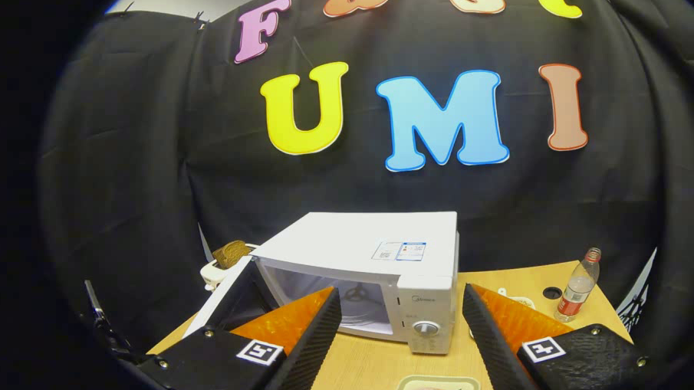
Input: Find the distance between the point at (254, 228) and the camera. Measure in centimeters. Tell me briefly.
Output: Estimated at 91 cm.
Input: Work out how far the point at (245, 119) is from the camera's viewpoint. Measure in centimeters. Tell me briefly.
Output: Estimated at 79 cm.
Input: Work out how much farther the point at (229, 181) lies from the camera than the point at (294, 68) does. Measure in centimeters. Tell me briefly.
Output: It's 19 cm deeper.
